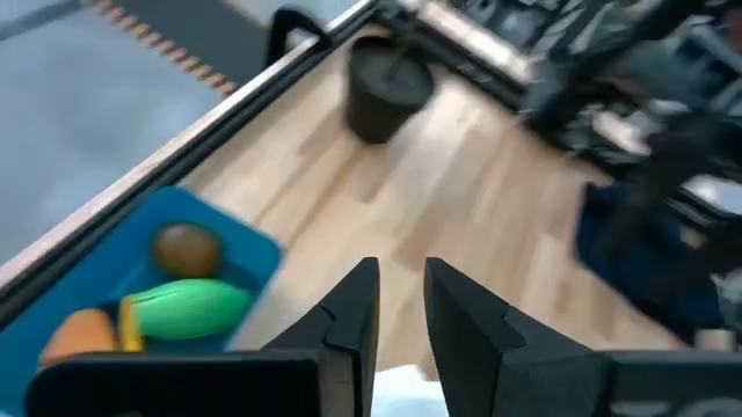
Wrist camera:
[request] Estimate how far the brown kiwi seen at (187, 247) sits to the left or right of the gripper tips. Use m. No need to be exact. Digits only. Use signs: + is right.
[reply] -0.17
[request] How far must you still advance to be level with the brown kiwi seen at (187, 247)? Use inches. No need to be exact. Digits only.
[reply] 8
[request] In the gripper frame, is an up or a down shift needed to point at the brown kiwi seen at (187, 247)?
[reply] down
